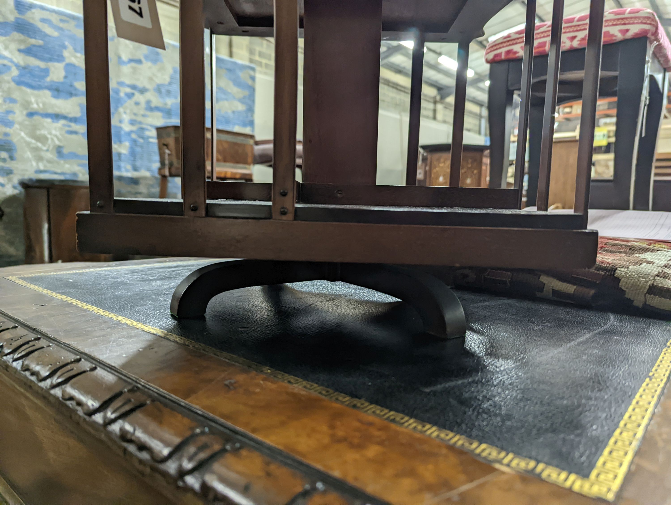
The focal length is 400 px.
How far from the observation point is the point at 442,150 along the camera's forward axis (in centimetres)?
459

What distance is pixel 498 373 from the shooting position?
545mm

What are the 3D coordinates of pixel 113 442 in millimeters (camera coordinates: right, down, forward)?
(-232, 199, 422)

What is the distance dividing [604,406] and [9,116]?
3.43 meters

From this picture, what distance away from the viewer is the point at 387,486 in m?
0.31

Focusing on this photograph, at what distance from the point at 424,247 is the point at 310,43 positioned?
599 mm

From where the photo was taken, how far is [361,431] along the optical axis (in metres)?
0.39

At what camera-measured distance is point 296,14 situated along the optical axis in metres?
0.53

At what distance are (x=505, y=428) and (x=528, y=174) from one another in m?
2.26

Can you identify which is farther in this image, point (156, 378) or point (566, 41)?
point (566, 41)

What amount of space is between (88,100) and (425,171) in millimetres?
4536

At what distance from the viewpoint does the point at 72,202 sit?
233cm

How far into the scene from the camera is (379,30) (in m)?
0.89

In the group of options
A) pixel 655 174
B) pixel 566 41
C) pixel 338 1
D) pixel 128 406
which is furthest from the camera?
pixel 655 174

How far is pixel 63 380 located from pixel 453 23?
1183mm

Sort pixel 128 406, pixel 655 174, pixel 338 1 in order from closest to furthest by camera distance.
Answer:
1. pixel 128 406
2. pixel 338 1
3. pixel 655 174

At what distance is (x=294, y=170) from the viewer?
536 millimetres

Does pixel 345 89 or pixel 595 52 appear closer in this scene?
pixel 595 52

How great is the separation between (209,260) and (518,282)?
1249 millimetres

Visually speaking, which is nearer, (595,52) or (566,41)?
(595,52)

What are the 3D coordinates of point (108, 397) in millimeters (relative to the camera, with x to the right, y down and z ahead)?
(-261, 167, 464)

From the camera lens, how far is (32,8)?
8.64 ft

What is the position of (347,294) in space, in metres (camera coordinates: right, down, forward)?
(0.03, 0.11, 1.03)
